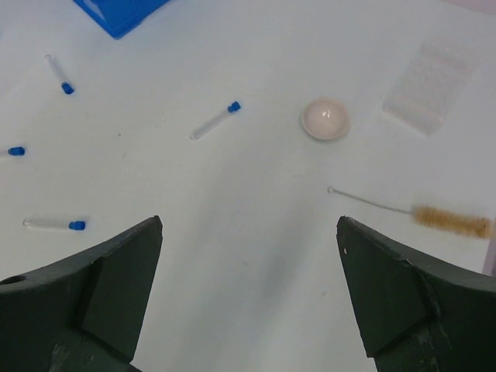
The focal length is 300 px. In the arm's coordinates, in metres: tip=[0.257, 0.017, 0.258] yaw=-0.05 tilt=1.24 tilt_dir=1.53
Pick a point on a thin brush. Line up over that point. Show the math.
Thin brush: pixel (451, 219)
Going straight down, the gripper lands at: (258, 268)
Error right in the picture: about 0.246 m
Error up in the picture: about 0.058 m
Picture right, in the arm's axes = (cos(yaw), sin(yaw)) = (cos(-0.05), sin(-0.05)) = (0.999, -0.050)
Picture up, in the arm's axes = (-sin(yaw), cos(yaw)) = (0.050, 0.999)
Move = error right * picture right + error up * picture up = 0.246 * (0.999, -0.050) + 0.058 * (0.050, 0.999) = (0.249, 0.046) m
New position = tip + move = (0.257, 0.017) + (0.249, 0.046) = (0.506, 0.063) m
Length of the move = sqrt(0.249^2 + 0.046^2) = 0.253 m
Lined up before the move (within 0.02 m)? 0.253 >= 0.02, so no
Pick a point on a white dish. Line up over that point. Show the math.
White dish: pixel (325, 119)
Going straight down, the gripper lands at: (258, 268)
Error right in the picture: about 0.100 m
Error up in the picture: about 0.208 m
Picture right, in the arm's axes = (cos(yaw), sin(yaw)) = (cos(-0.05), sin(-0.05)) = (0.999, -0.050)
Picture up, in the arm's axes = (-sin(yaw), cos(yaw)) = (0.050, 0.999)
Move = error right * picture right + error up * picture up = 0.100 * (0.999, -0.050) + 0.208 * (0.050, 0.999) = (0.110, 0.203) m
New position = tip + move = (0.257, 0.017) + (0.110, 0.203) = (0.367, 0.220) m
Length of the move = sqrt(0.110^2 + 0.203^2) = 0.231 m
Lined up before the move (within 0.02 m)? 0.231 >= 0.02, so no
